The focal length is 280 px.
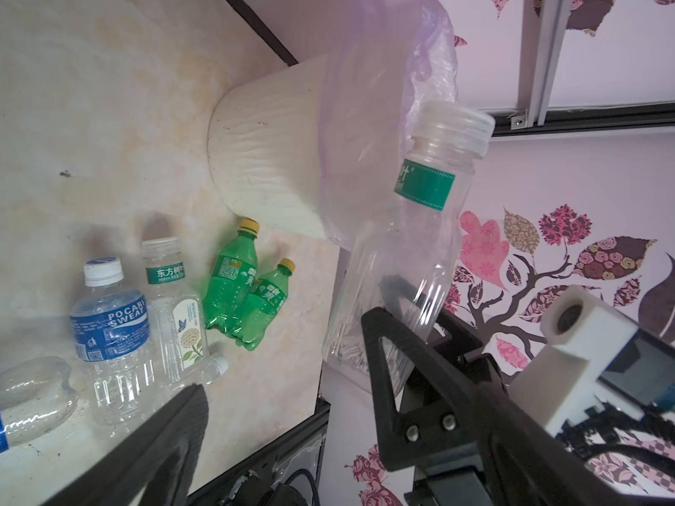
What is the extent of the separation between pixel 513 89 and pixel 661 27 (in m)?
0.21

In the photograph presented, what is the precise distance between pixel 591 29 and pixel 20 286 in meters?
0.77

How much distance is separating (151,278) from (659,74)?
0.83 meters

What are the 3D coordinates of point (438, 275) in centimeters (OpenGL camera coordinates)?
(5.8, -1.2, -16.2)

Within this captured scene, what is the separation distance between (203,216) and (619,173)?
77.8 cm

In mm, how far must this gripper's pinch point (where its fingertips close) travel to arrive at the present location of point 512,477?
53

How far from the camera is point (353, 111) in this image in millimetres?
252

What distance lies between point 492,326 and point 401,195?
0.60 metres

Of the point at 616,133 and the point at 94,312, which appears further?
the point at 616,133

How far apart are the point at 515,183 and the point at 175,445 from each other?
2.463 ft

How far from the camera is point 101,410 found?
0.984 ft

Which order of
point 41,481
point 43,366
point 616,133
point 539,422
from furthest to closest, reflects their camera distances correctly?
point 616,133 > point 41,481 > point 43,366 > point 539,422

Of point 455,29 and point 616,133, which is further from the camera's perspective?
point 616,133

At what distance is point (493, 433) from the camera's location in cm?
8.4

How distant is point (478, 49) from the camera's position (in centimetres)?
49.3

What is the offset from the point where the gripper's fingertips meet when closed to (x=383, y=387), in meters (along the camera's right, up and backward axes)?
(0.027, -0.024, -0.068)

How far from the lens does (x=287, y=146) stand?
1.032 ft

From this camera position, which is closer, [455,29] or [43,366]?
[43,366]

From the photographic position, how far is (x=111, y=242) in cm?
32.4

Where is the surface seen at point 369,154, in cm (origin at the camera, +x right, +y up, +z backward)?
(2.9, 8.4, -25.1)

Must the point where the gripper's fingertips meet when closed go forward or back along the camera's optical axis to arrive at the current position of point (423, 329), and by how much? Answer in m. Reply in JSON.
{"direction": "forward", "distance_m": 0.075}

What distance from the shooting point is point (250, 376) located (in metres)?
0.54

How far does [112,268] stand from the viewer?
0.29m

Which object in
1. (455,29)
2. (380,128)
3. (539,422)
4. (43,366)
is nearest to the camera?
(539,422)

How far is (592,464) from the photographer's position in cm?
53.6

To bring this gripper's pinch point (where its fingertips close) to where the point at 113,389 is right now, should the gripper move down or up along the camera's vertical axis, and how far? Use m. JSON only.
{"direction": "down", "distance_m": 0.085}

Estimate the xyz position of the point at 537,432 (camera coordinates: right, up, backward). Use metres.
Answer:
(0.049, -0.041, -0.072)
